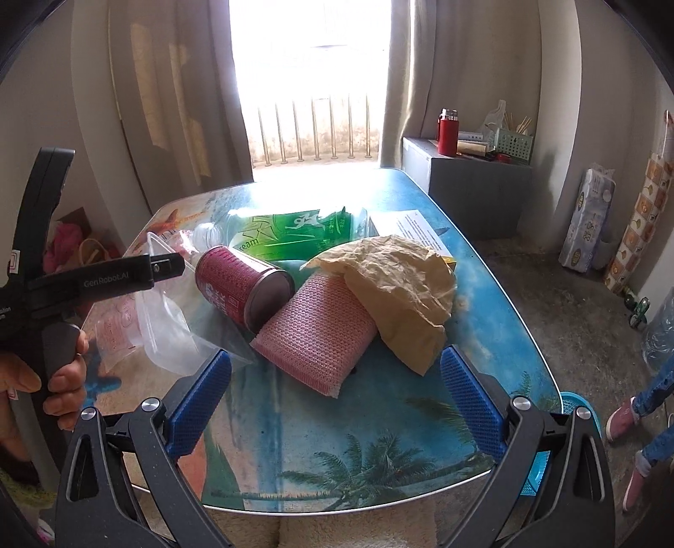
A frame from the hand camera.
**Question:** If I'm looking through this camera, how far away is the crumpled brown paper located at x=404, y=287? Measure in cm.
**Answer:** 18.8 cm

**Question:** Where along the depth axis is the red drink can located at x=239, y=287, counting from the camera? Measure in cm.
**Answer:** 20.3 cm

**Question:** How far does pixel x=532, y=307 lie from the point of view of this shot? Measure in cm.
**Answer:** 79.1 cm

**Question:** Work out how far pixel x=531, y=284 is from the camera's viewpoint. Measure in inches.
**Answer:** 34.4 in

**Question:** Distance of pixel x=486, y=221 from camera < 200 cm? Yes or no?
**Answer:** yes

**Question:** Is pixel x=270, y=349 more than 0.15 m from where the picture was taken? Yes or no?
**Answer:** yes

